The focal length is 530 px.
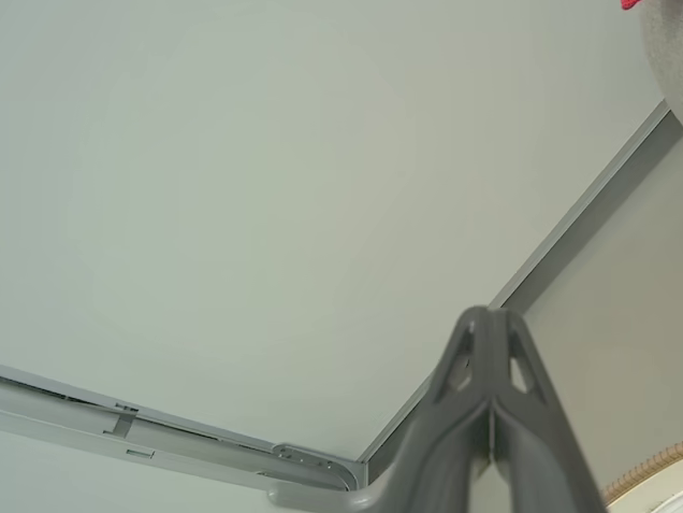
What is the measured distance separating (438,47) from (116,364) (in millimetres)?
700

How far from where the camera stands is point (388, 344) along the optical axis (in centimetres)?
91.1

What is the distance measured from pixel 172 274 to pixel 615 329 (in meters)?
0.643

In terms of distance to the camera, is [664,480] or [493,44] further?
[493,44]

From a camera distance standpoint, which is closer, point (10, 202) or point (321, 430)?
point (10, 202)

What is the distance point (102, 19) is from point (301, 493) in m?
0.732

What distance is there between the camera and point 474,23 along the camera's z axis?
2.110ft

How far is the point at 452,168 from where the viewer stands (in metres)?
0.738

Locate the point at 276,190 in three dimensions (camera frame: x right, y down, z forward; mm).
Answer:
(-82, -88, 775)

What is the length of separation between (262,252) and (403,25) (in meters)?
0.365

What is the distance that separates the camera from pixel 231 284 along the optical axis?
2.816 ft

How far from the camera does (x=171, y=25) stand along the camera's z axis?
2.206 feet

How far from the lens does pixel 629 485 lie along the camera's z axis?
384mm

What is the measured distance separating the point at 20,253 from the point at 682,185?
0.909 meters

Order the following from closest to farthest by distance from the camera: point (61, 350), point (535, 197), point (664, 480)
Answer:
point (664, 480), point (535, 197), point (61, 350)

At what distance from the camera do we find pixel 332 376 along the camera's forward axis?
0.954 m

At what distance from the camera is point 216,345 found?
36.36 inches

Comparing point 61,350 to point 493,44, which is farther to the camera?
point 61,350

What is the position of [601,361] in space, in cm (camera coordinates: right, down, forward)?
(35.5, 14.1, 66.9)

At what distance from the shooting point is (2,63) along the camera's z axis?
2.268 feet

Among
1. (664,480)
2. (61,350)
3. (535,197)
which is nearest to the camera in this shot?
(664,480)

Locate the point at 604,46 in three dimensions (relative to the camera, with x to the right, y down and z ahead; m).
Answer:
(0.324, -0.267, 0.639)

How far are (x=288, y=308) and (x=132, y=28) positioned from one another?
409mm
